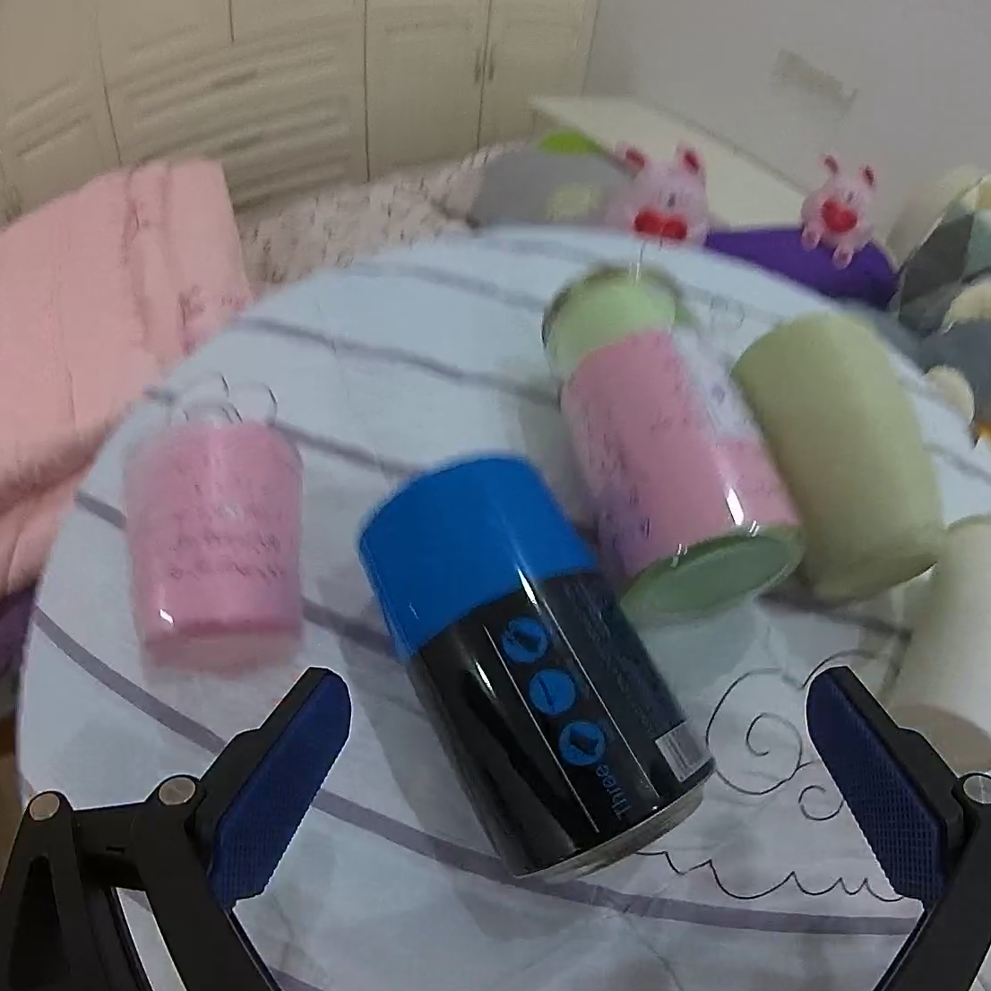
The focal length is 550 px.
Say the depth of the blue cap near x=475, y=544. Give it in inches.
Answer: 5.5 in
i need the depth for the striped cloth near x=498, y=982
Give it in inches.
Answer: 4.8 in
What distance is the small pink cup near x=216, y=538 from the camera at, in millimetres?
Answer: 135 mm
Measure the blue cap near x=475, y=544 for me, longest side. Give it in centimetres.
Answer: 5.7 cm
